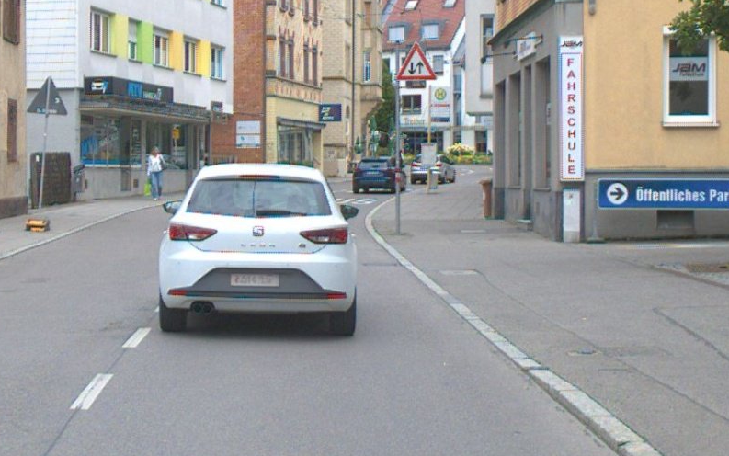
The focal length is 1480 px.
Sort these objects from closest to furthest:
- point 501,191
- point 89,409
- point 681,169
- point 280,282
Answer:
point 89,409 → point 280,282 → point 681,169 → point 501,191

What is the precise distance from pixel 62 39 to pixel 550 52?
22823 mm

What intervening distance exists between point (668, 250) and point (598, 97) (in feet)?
14.6

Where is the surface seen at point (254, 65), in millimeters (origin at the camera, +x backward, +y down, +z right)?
(-71918, -7521, -5370)

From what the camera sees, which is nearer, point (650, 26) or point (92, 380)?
point (92, 380)

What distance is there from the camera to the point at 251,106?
236 ft

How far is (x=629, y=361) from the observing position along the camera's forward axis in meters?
11.2

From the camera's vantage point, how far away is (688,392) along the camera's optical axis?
9.75m

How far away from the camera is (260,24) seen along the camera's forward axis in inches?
2827

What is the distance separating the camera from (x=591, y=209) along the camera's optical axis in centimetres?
2705

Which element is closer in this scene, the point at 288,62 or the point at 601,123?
the point at 601,123

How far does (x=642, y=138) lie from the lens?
88.6 ft

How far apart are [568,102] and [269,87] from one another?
45.8m

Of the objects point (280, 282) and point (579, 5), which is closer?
point (280, 282)

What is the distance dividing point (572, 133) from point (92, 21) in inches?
1001

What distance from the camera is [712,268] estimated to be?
19.5 m

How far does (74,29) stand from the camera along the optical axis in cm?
4667

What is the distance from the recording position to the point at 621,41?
2699 centimetres

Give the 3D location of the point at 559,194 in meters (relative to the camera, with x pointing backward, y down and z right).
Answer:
(-27.03, -0.59, 3.51)

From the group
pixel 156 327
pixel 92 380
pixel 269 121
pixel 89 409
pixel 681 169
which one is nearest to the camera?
pixel 89 409

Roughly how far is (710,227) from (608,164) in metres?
2.08

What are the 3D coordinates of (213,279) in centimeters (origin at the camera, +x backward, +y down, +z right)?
(-1198, 39, -122)

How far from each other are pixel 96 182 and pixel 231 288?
37.6 metres
